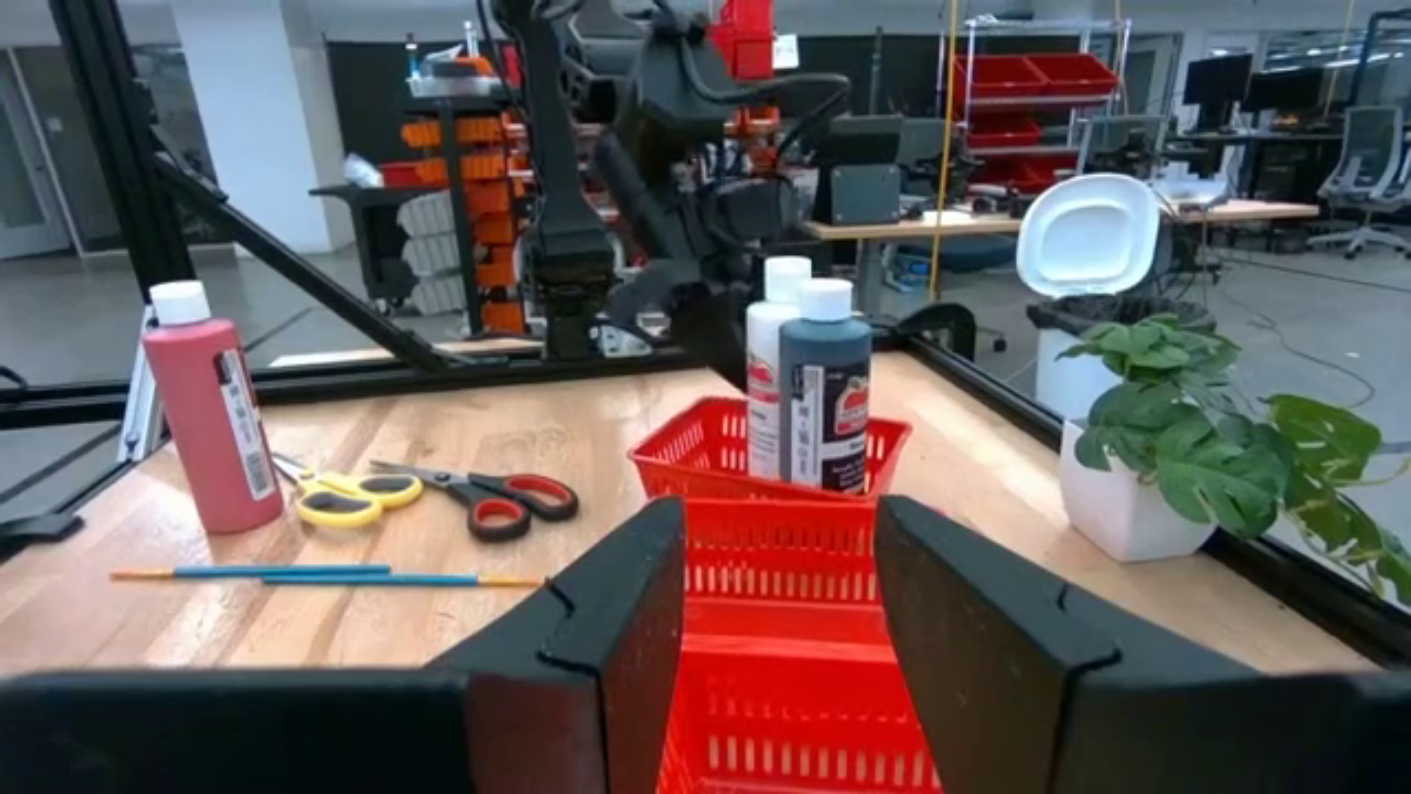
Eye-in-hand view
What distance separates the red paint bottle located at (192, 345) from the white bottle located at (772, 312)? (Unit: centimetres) 35.4 centimeters
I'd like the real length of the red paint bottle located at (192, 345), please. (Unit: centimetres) 16.3 centimeters
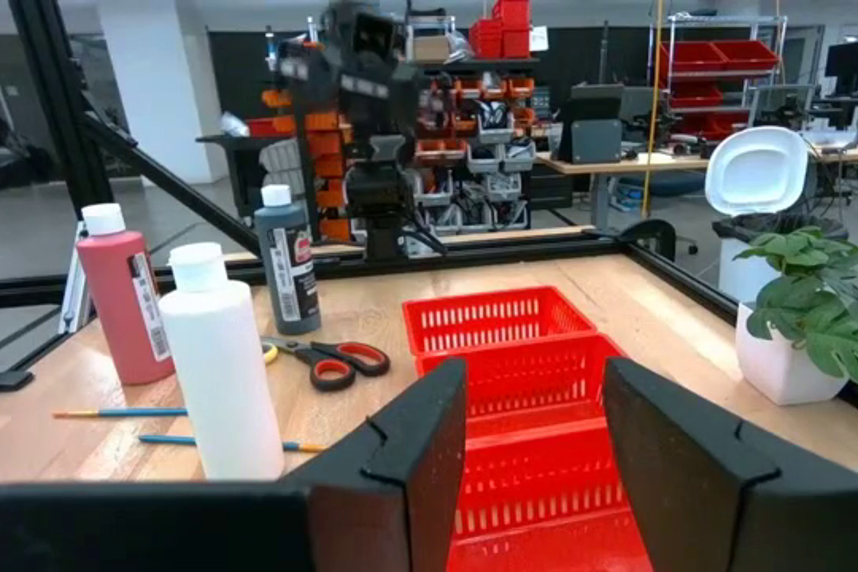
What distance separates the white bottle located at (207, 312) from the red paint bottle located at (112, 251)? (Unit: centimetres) 22.1 centimeters
